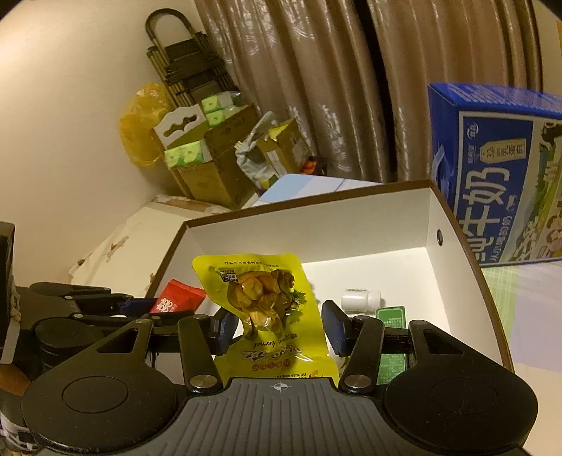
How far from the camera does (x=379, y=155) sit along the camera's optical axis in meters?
1.31

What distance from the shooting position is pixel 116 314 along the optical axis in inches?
7.76

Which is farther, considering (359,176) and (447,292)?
(359,176)

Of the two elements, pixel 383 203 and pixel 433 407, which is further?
pixel 383 203

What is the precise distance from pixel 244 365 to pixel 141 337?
5.9 centimetres

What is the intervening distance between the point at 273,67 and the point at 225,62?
0.45m

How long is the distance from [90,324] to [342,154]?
5.379ft

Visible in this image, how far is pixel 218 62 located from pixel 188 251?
175.9 centimetres

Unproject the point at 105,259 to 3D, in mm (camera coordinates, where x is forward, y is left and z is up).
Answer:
(1212, 961, -94)

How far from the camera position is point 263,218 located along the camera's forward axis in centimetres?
33.9

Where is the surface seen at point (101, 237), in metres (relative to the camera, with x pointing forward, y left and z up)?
(1.372, 1.121, 0.033)

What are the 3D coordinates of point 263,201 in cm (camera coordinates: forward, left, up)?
(55.8, 3.6, 8.9)

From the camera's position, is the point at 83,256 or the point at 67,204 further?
the point at 83,256

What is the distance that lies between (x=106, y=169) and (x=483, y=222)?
1697 mm

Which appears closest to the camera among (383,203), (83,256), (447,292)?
(447,292)

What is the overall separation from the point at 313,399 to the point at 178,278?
315 millimetres

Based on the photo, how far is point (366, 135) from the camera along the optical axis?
129.6 centimetres

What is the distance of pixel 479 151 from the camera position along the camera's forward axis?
183 mm

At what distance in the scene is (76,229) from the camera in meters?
1.23

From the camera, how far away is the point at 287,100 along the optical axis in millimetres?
1440

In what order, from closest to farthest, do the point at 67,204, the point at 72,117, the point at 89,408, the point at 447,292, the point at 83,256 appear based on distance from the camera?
the point at 89,408, the point at 447,292, the point at 72,117, the point at 67,204, the point at 83,256

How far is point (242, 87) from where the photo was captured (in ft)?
5.18

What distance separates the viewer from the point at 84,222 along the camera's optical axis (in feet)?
4.14
